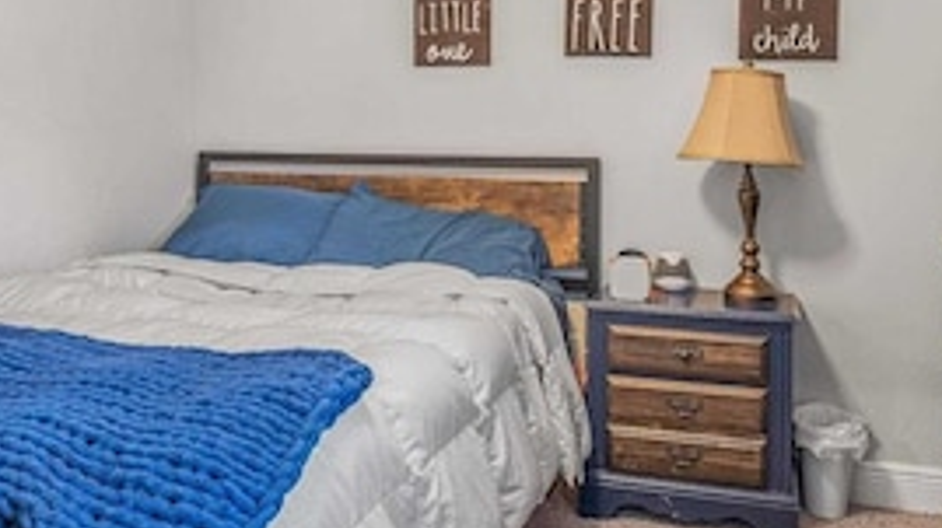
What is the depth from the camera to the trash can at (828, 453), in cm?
293.8
